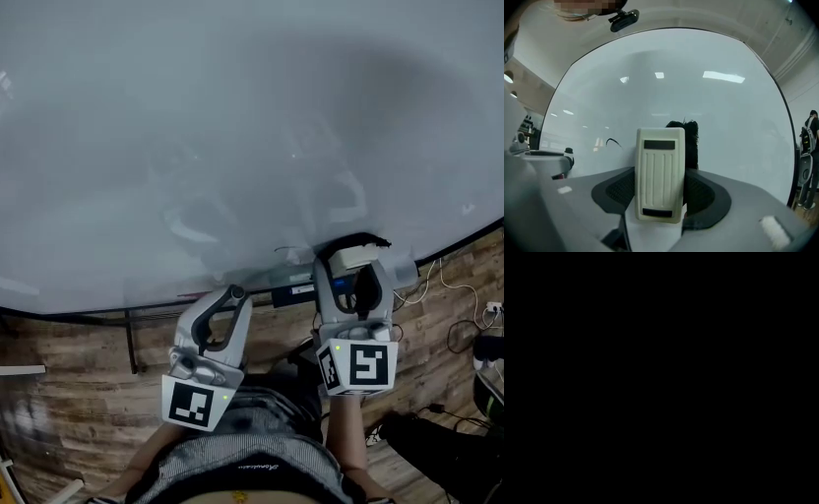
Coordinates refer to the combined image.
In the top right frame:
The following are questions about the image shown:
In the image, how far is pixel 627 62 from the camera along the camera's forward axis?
203mm

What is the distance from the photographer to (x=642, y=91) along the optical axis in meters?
0.161

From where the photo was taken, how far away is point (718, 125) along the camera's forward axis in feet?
0.399

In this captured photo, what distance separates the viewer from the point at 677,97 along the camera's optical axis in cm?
14.6

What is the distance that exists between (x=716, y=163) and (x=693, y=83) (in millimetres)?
154

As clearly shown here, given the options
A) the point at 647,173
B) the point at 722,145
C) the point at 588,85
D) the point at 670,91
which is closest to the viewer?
the point at 647,173

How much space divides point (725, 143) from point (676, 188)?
4.13 inches

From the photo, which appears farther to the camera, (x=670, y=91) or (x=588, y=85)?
(x=588, y=85)

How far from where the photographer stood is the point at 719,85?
14.4 cm

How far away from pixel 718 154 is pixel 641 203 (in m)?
0.124

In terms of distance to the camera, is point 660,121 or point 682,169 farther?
point 660,121

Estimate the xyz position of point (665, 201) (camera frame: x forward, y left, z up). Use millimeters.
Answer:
(64, -4, -76)

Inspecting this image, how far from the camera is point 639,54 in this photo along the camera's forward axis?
0.695ft

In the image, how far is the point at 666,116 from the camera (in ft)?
0.450

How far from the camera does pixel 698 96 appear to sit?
14.2 centimetres

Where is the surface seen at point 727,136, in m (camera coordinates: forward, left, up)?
(0.114, -0.109, -0.016)

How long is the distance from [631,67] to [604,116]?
0.152 metres
